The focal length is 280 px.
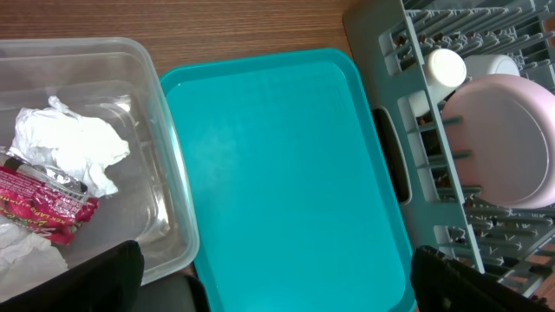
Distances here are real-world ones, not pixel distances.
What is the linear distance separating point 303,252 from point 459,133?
0.932ft

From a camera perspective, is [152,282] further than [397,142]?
No

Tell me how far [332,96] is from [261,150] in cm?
14.3

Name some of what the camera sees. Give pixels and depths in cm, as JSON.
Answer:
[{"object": "red wrapper", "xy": [43, 204], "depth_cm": 22.9}]

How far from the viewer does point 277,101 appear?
382 millimetres

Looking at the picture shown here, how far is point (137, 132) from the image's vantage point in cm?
30.3

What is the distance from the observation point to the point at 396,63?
15.71 inches

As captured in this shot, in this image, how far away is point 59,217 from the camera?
9.27 inches

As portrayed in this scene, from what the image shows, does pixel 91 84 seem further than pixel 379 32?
No

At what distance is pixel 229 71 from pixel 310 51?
0.123 metres

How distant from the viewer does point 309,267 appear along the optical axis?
0.368m

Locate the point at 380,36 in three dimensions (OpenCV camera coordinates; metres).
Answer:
(0.146, -0.173, 0.403)

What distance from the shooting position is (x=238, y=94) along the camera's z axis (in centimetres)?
35.9

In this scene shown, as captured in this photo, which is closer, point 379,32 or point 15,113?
point 15,113

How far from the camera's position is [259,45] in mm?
385

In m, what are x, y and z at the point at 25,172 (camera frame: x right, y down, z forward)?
(-0.202, 0.013, 0.223)

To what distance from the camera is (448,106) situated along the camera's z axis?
1.354 ft

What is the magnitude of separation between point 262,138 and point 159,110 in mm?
160
